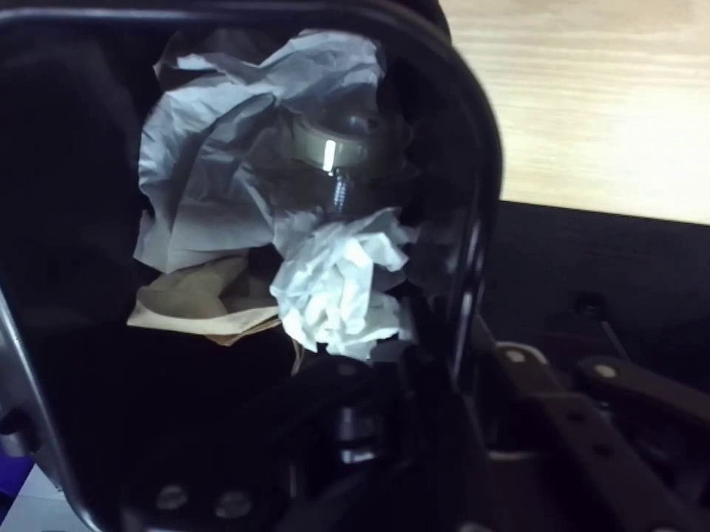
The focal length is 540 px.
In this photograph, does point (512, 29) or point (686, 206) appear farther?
point (686, 206)

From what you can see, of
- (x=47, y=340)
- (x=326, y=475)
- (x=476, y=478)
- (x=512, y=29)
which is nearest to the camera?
(x=476, y=478)

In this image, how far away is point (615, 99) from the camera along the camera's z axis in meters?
0.424

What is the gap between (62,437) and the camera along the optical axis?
14.5 centimetres

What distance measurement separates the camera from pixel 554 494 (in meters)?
0.088

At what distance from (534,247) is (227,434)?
1383mm

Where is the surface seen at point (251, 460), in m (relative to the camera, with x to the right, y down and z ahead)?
(-0.018, 0.033, 0.091)

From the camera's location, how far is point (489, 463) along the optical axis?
0.088 meters

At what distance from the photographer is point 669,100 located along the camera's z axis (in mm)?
421

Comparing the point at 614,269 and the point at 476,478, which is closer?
the point at 476,478

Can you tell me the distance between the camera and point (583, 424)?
0.316 feet

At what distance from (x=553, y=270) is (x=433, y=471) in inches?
56.28

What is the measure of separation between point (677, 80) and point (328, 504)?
1.418 ft

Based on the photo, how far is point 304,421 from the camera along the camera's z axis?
102mm

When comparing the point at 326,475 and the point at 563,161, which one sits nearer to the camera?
the point at 326,475

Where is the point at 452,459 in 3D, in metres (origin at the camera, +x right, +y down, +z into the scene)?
(0.015, 0.031, 0.086)

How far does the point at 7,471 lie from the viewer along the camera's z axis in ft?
6.327

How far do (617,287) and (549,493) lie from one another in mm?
1483

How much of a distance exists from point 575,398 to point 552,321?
1500 millimetres

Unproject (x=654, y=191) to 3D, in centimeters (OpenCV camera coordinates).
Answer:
(25.5, -6.4, 47.0)

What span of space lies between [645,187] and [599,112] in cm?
8.5

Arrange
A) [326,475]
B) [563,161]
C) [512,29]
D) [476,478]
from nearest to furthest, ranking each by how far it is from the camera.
[476,478], [326,475], [512,29], [563,161]

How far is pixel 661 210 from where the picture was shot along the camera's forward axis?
0.480m
